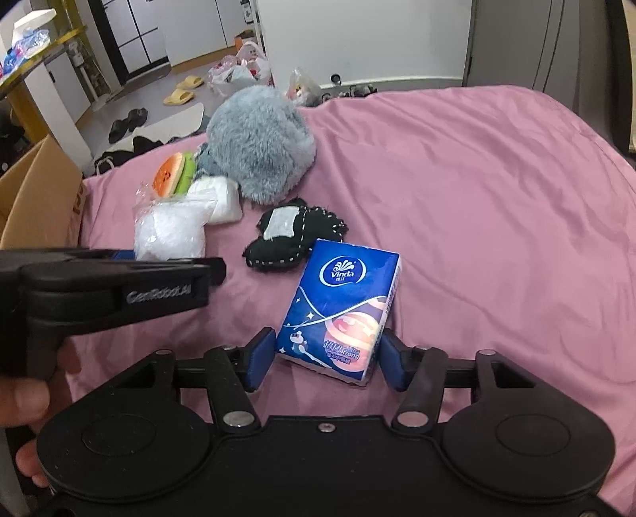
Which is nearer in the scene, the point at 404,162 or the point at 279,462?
the point at 279,462

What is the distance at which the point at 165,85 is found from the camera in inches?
65.93

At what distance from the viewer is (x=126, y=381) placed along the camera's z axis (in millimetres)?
67

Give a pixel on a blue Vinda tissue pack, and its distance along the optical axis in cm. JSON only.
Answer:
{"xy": [342, 310], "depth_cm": 13.5}

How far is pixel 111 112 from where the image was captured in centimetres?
165.2

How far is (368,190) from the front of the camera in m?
0.22

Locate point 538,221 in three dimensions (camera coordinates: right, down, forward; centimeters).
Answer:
(16.6, -3.3, 18.7)

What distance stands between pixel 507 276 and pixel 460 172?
0.10 meters

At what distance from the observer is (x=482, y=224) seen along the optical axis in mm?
194

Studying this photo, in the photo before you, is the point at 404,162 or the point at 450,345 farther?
the point at 404,162

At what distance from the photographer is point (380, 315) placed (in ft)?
0.43

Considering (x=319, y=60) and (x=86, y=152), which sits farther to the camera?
(x=86, y=152)

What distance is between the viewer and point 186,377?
83 millimetres

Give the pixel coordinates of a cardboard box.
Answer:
(40, 199)

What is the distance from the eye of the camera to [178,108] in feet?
4.46

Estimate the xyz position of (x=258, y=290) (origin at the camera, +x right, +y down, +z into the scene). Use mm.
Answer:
(-43, 17, 186)

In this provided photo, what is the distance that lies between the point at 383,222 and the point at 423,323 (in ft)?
0.25

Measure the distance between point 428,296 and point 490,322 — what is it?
0.04 meters

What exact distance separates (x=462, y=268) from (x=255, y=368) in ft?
0.47
